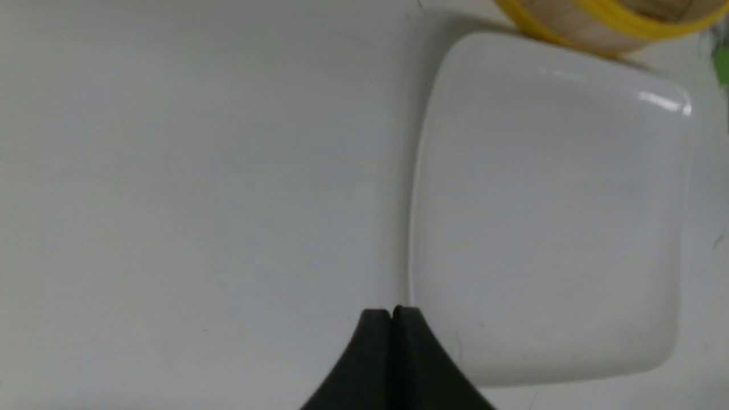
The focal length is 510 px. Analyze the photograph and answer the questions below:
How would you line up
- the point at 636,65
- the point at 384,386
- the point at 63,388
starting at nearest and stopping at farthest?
the point at 384,386
the point at 63,388
the point at 636,65

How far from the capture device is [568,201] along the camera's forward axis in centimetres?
36.7

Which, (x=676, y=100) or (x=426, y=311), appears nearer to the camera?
(x=426, y=311)

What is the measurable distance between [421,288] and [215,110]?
0.525 ft

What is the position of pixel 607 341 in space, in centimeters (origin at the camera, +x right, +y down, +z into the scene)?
(17.8, 9.7, 38.3)

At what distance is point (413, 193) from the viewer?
0.318 metres

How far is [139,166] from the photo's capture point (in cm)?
26.3

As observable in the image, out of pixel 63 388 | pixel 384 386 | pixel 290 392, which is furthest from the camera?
pixel 290 392

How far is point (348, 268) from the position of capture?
306mm

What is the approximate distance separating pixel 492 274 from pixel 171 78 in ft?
0.749

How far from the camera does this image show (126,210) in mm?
260

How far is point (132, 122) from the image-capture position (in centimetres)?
26.1

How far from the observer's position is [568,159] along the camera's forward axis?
1.200 feet

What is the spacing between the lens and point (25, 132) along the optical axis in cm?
24.3

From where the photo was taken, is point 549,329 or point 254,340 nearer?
point 254,340

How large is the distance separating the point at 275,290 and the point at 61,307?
0.342ft

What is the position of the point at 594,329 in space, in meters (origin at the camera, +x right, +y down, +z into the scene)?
(0.167, 0.087, 0.378)

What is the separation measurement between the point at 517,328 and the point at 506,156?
4.62 inches

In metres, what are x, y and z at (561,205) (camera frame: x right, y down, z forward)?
(0.137, -0.004, 0.365)

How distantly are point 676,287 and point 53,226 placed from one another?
1.414ft

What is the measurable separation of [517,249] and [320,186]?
0.476 ft

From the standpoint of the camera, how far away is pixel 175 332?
0.270 m

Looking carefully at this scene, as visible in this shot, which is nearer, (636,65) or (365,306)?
(365,306)
